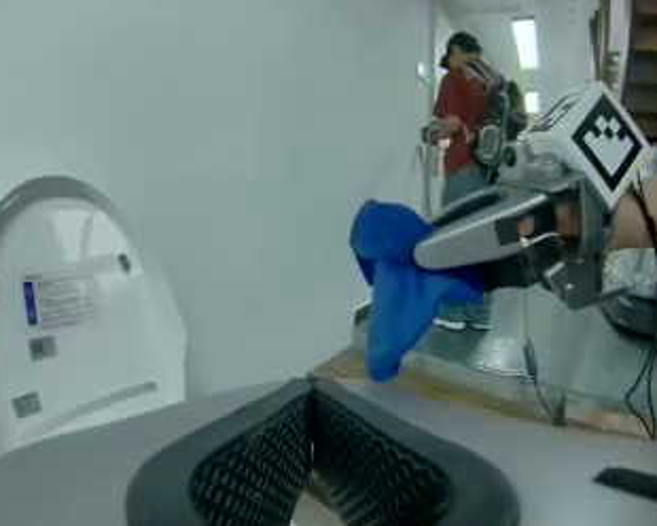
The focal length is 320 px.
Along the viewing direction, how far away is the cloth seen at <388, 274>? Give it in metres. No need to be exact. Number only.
0.24
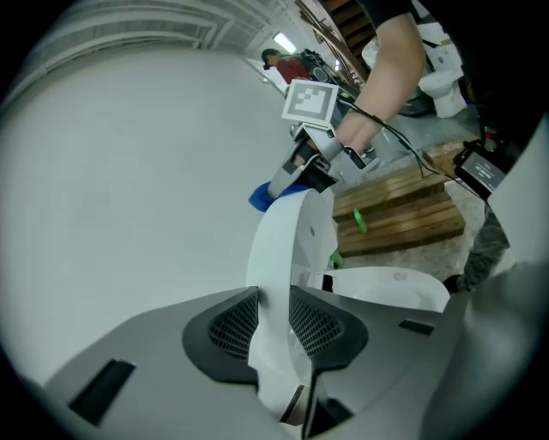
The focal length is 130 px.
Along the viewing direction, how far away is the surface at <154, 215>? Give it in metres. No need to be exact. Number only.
0.35
